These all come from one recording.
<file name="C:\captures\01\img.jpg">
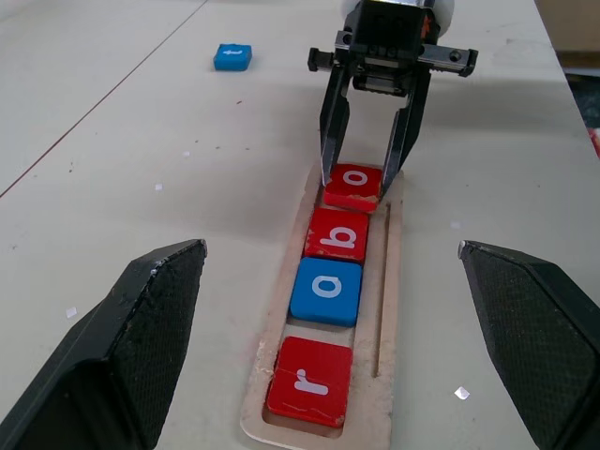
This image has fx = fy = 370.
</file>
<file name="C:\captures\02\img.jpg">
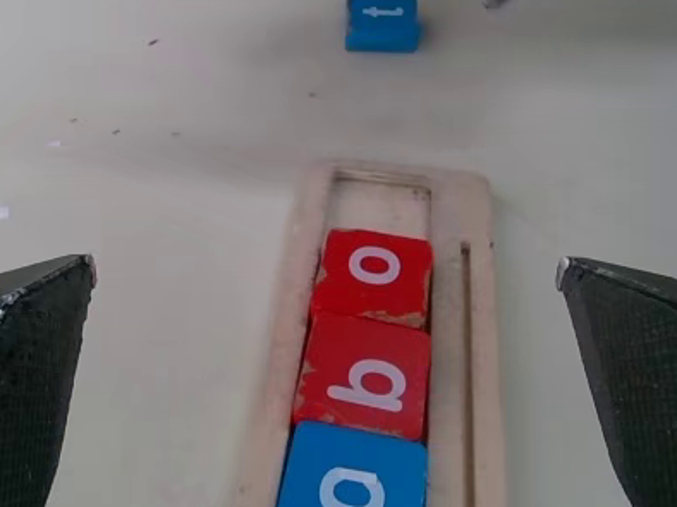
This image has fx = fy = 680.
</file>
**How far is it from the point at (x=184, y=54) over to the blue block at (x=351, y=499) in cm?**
18.5 cm

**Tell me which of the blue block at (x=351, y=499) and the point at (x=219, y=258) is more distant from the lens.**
The point at (x=219, y=258)

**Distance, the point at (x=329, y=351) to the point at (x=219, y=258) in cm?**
4.4 cm

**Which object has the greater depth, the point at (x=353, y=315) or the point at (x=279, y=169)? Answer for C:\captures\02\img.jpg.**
The point at (x=279, y=169)

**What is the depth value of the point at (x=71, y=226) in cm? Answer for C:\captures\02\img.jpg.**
19.8 cm

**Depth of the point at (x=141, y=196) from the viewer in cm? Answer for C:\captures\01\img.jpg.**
22.5 cm

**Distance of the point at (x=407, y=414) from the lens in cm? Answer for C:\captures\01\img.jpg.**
14.7 cm

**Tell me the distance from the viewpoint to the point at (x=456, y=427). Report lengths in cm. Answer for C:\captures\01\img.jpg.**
14.3 cm

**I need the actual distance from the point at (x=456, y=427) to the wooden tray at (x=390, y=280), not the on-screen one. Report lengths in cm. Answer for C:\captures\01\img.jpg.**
6.8 cm

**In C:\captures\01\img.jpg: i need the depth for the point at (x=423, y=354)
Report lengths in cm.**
16.2 cm

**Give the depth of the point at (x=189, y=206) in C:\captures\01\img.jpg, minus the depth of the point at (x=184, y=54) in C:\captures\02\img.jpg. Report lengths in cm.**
-4.4 cm

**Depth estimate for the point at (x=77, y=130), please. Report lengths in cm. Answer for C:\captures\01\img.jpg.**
27.2 cm

